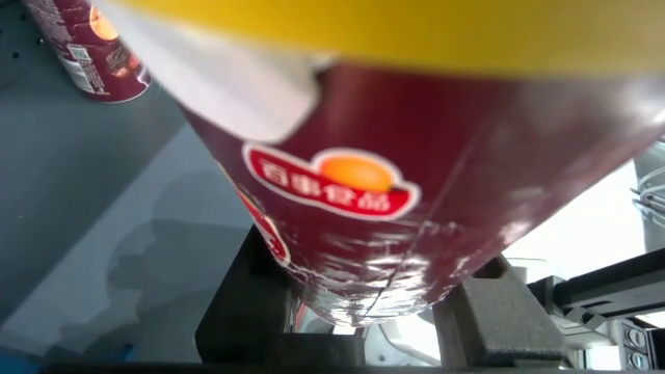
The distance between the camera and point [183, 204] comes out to 10.5 inches.
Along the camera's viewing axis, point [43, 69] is 11.6 inches out.
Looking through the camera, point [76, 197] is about 9.8 inches away.
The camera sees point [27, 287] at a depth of 8.4 inches.
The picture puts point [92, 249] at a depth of 9.2 inches.
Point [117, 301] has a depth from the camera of 8.7 inches.
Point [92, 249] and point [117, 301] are 1.7 inches apart.
